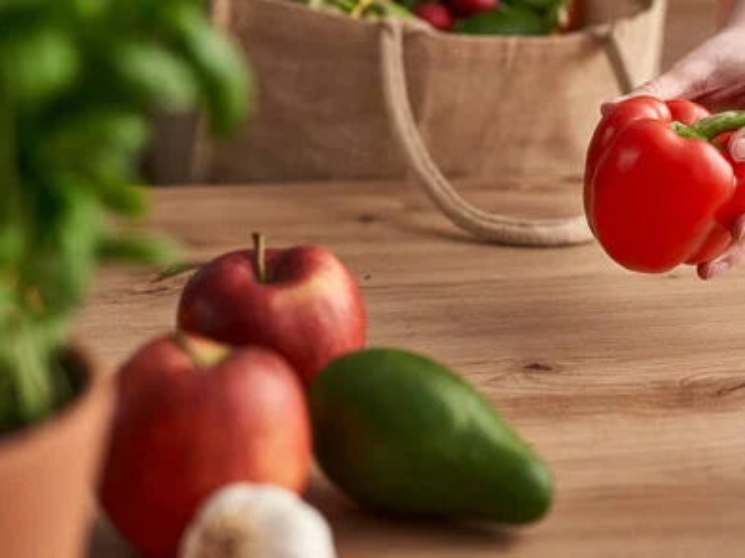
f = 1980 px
wondering how long the avocado at 421,443 is
Answer in meters. Digits only.
0.107
wondering how long the red apple at 277,304 is
Answer in meters. Digits only.
0.078
What's the actual width across the avocado at 421,443? Answer in meters. Digits only.
0.062
Say how far the red bell pepper at 668,183 is from the canvas tote bag at 419,95. Answer in meters. Digits only.
0.277
